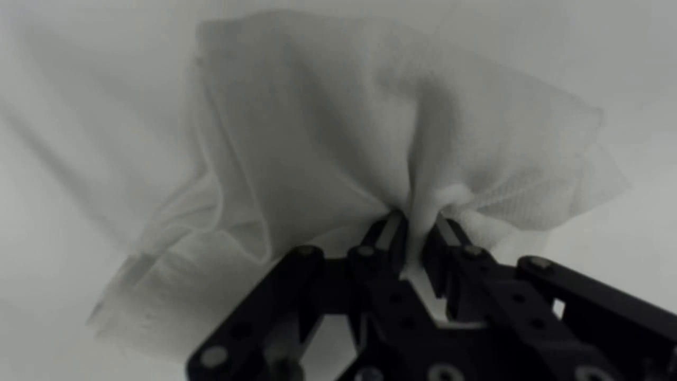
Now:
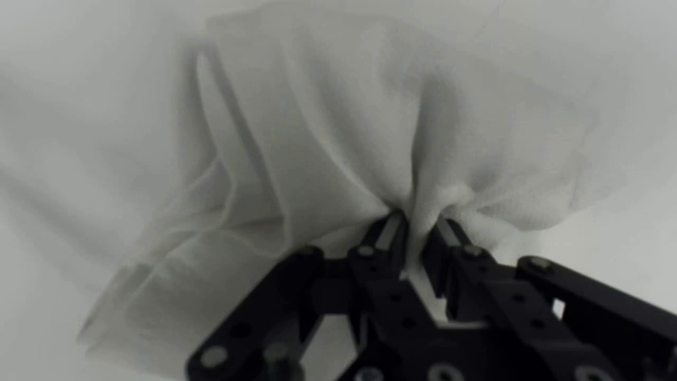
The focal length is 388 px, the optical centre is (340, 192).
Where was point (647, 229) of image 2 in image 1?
[632, 224]
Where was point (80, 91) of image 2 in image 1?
[51, 174]
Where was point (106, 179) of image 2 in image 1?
[91, 243]
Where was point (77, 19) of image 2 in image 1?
[34, 114]
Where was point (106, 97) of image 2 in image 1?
[74, 175]
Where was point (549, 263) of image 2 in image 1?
on the gripper
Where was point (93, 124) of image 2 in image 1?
[69, 200]
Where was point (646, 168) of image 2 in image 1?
[620, 165]
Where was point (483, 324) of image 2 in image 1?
on the gripper
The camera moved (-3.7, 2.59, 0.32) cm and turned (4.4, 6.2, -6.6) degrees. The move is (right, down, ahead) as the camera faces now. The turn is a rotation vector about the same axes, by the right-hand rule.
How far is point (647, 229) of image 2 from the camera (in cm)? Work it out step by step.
In image 1: (632, 224)
Lens distortion: small
Corrected for the turn = (632, 224) rotated by (-4.4, -6.2, 6.6) degrees = (567, 280)
Shift in x = 567 - 647 = -80 px
Pixels from centre = 567 - 340 = 227 px
Depth = (focal length · move right - pixels from centre · move ahead) / shift = (388 · (-3.7) - 227 · 0.32) / (-80) = (-1435.6 - 72.64) / (-80) = -1508.24 / (-80) = 18.9 cm
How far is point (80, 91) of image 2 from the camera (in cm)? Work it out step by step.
In image 1: (51, 174)
Lens distortion: small
Corrected for the turn = (51, 174) rotated by (-4.4, -6.2, 6.6) degrees = (-16, 165)
Shift in x = -16 - 80 = -96 px
Pixels from centre = -16 - 340 = -356 px
Depth = (focal length · move right - pixels from centre · move ahead) / shift = (388 · (-3.7) - (-356) · 0.32) / (-96) = (-1435.6 - (-113.92)) / (-96) = -1321.68 / (-96) = 13.8 cm
